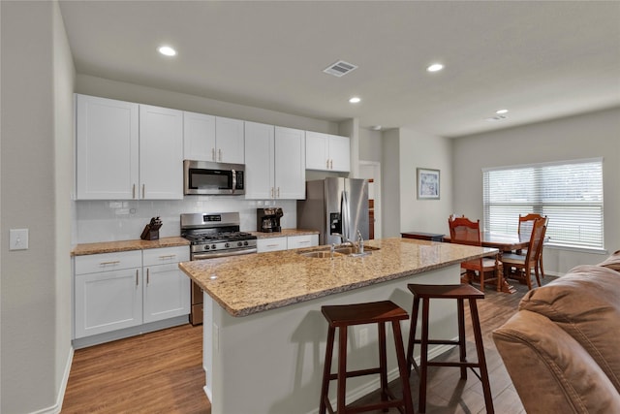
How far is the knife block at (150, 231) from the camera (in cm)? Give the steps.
Edges: (140, 236), (159, 236)
Actual span ~ 21.0 cm
Span in pixels = 159 - 140 = 19 px
Focal length ~ 310 px
Distance from the camera = focal length * actual span / span in pixels = 310 * 21.0 / 19 = 342.6 cm
